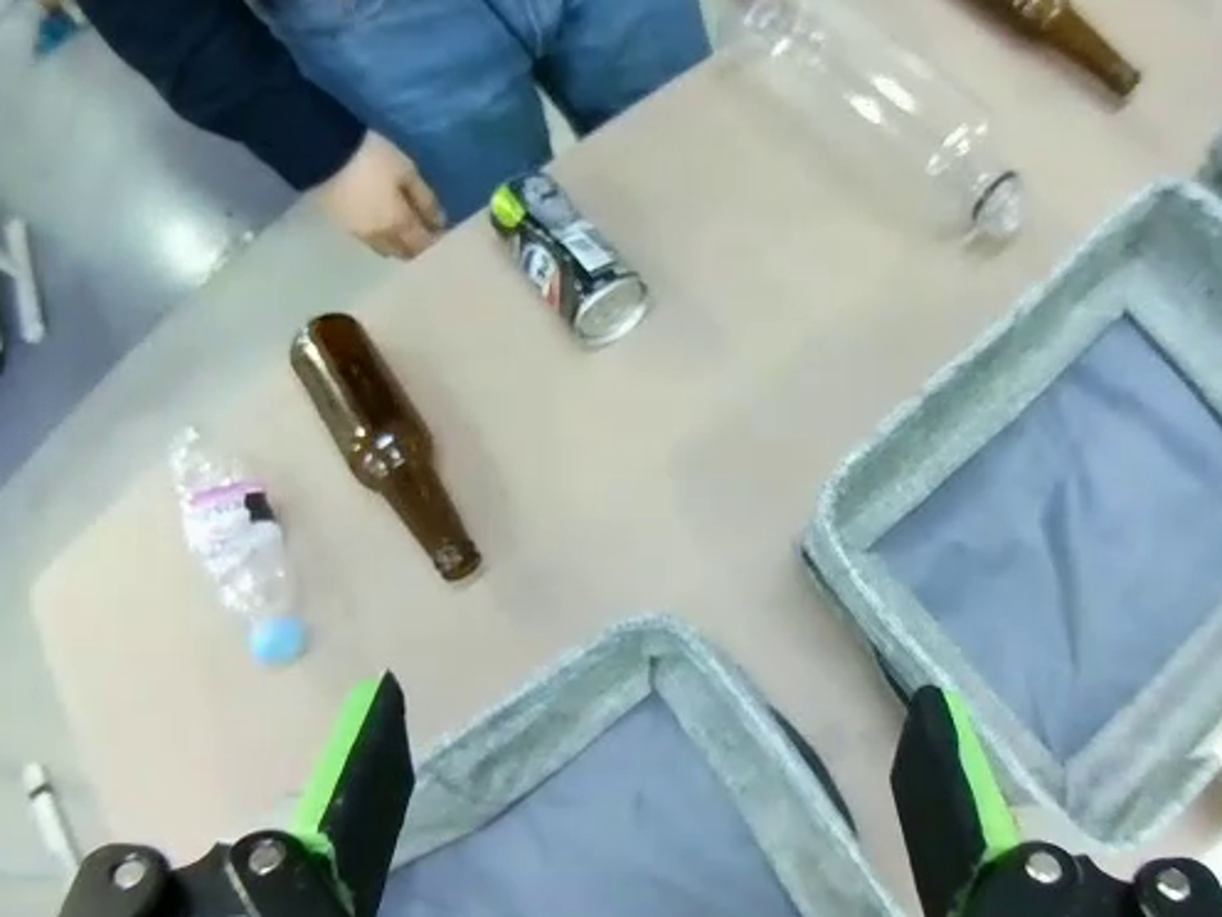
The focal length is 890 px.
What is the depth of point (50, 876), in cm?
152.5
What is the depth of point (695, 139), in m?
0.583
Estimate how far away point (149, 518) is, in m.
0.602
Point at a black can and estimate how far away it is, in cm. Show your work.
Location: (570, 262)
Opposite edges: (507, 185), (627, 332)
Size in pixels = sqrt((627 - 507)^2 + (332 - 185)^2) = 190 px
Actual size: about 12.0 cm
Depth = focal length * actual size / size in pixels = 890 * 12.0 / 190 = 56.2 cm
